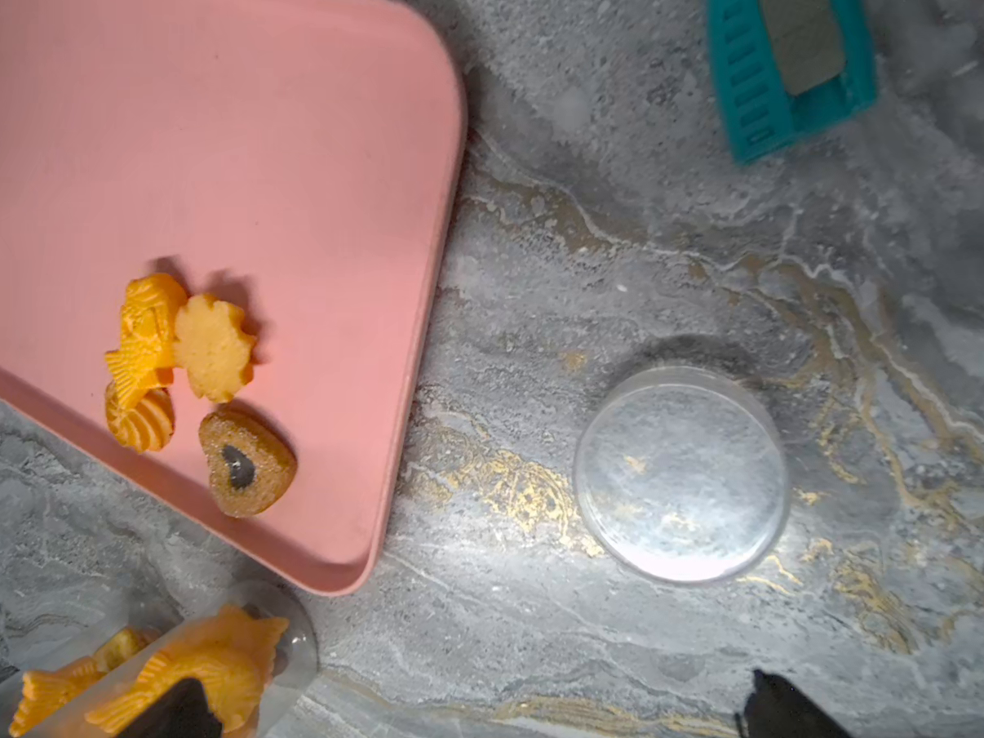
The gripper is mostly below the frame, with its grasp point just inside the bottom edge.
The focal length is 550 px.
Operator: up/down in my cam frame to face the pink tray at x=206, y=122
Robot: Camera frame says up.
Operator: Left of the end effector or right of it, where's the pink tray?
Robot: Left, that's it.
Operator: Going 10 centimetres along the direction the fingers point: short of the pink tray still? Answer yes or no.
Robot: yes
